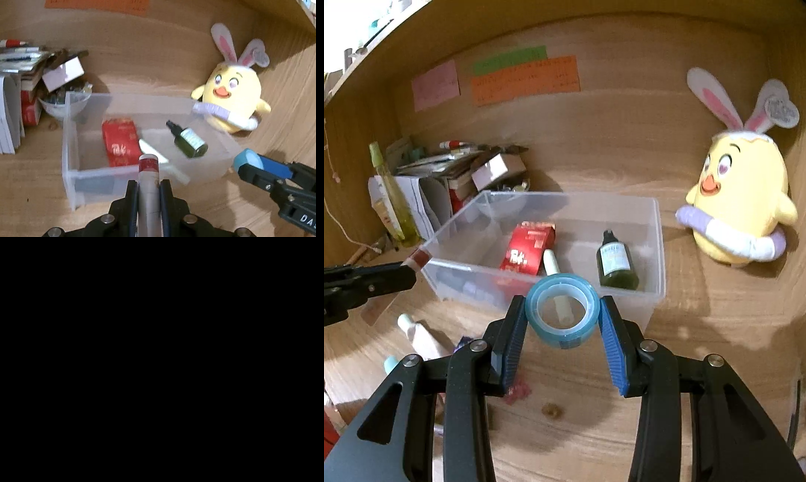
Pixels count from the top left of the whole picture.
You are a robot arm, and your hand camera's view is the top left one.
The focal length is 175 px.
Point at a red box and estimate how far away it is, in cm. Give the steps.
Pixel: (120, 142)
Edges: (105, 146), (138, 138)
Span in the image = sqrt((138 - 105)^2 + (146 - 138)^2) = 34 px
True span: about 5.7 cm
Depth = focal length * true span / span in the image = 175 * 5.7 / 34 = 29.3 cm
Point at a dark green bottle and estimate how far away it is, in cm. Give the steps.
Pixel: (188, 139)
Edges: (177, 147), (192, 130)
Span in the image = sqrt((192 - 177)^2 + (147 - 130)^2) = 23 px
True span: about 4.2 cm
Depth = focal length * true span / span in the image = 175 * 4.2 / 23 = 32.0 cm
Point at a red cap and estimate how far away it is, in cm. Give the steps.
Pixel: (149, 164)
Edges: (138, 163), (158, 163)
Span in the image = 158 - 138 = 20 px
True span: about 1.5 cm
Depth = focal length * true span / span in the image = 175 * 1.5 / 20 = 13.1 cm
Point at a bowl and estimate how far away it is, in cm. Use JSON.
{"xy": [59, 106], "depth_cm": 26.0}
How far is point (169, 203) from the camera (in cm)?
9.0
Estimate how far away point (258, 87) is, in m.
0.341
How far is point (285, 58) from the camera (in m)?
0.301
